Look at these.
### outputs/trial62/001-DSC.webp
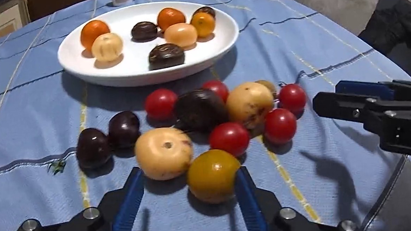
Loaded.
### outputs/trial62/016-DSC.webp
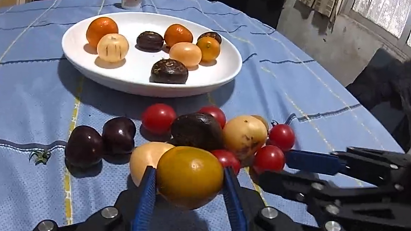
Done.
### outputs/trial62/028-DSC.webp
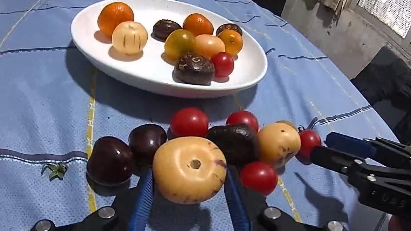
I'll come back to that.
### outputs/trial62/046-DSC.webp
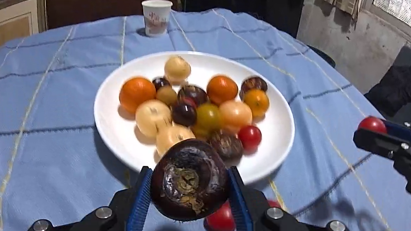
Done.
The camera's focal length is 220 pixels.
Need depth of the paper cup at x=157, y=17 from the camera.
approximately 18.0 inches
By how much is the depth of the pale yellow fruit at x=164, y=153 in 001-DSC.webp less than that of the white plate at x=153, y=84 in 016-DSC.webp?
2.0 inches
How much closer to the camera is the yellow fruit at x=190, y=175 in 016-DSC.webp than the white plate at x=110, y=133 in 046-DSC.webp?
4.5 inches
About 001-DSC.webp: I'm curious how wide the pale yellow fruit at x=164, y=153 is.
approximately 1.6 inches
